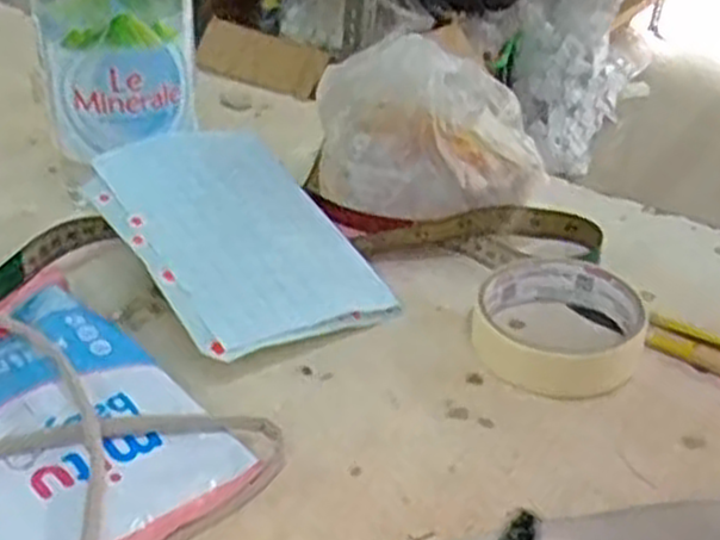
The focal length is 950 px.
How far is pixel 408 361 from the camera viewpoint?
1.523 feet

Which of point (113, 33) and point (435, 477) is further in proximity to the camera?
point (113, 33)

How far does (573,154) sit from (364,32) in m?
0.76

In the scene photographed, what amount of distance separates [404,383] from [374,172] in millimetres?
150

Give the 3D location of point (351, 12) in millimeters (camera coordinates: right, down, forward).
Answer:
(-15, -436, 1603)

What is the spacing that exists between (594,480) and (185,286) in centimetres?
20.8

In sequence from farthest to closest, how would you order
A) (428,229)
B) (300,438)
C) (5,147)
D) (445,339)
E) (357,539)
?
1. (5,147)
2. (428,229)
3. (445,339)
4. (300,438)
5. (357,539)

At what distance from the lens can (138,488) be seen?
375 mm

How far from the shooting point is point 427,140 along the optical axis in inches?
20.43

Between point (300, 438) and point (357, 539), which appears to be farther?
point (300, 438)

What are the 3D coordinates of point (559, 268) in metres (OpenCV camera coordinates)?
(0.106, -0.001, 0.500)

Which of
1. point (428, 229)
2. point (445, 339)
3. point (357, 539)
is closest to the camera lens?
point (357, 539)

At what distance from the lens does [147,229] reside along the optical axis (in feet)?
1.57

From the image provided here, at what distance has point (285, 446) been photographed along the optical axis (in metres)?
0.41

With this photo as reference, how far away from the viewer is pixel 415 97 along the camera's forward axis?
20.07 inches

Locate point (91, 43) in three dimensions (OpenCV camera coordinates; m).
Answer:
(-0.140, -0.118, 0.500)

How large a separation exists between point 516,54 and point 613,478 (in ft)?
6.23

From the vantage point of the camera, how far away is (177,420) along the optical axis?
405 millimetres

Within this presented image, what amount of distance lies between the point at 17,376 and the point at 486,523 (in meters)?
0.20

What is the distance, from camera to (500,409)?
0.44 meters

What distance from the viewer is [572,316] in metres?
0.50

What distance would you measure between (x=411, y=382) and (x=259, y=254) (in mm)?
103

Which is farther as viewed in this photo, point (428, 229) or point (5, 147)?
point (5, 147)
